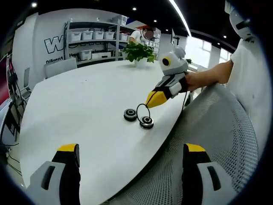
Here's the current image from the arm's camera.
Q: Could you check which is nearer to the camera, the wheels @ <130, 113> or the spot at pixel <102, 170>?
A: That's the spot at pixel <102, 170>.
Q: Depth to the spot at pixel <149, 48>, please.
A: 33.6 in, roughly.
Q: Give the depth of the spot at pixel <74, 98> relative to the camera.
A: About 14.3 in from the camera.
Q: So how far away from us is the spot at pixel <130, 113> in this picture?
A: The depth is 11.1 in.
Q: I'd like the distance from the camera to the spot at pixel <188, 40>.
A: It's roughly 140.2 in from the lens.
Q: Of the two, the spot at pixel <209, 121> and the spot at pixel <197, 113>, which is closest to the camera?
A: The spot at pixel <209, 121> is closer.
